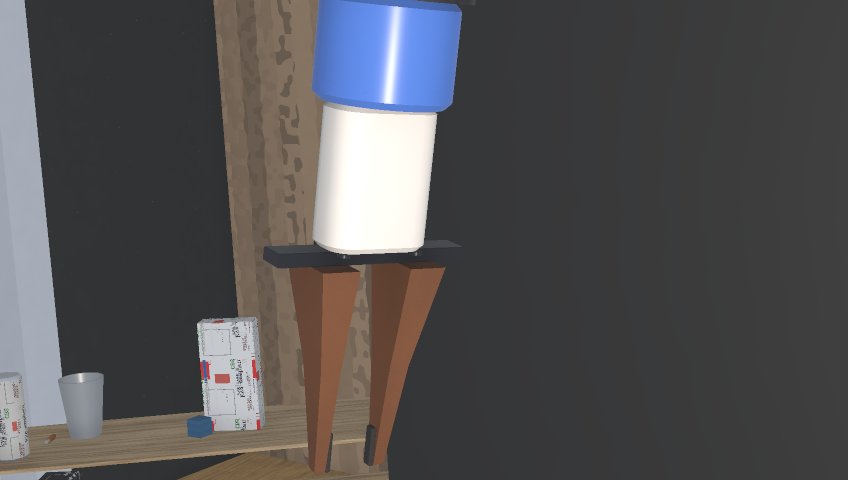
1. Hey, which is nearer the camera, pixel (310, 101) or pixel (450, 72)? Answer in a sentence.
The nearer one is pixel (450, 72).
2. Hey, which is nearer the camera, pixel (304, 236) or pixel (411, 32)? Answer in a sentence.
The nearer one is pixel (411, 32).
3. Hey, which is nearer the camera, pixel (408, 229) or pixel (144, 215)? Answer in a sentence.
The nearer one is pixel (408, 229).
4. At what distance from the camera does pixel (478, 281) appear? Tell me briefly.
Roughly 60.9 centimeters from the viewpoint.
